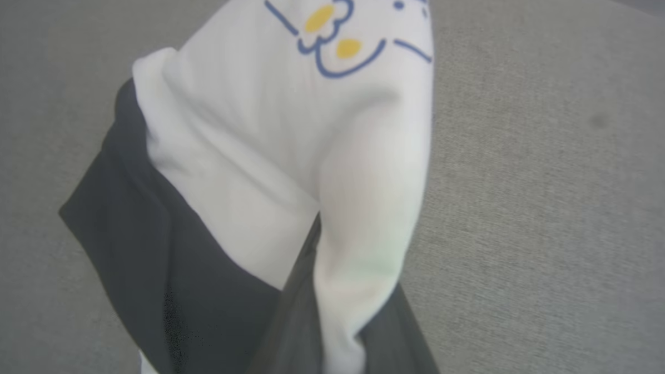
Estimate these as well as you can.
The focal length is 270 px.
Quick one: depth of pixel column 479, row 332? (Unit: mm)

148 millimeters

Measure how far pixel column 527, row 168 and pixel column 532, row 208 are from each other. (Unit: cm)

2.6 centimeters

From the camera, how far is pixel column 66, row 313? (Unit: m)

0.153 meters

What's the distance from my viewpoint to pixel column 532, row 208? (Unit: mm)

166 millimeters

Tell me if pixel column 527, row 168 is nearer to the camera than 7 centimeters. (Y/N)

N

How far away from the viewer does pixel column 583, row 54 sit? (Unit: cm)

20.2 centimeters

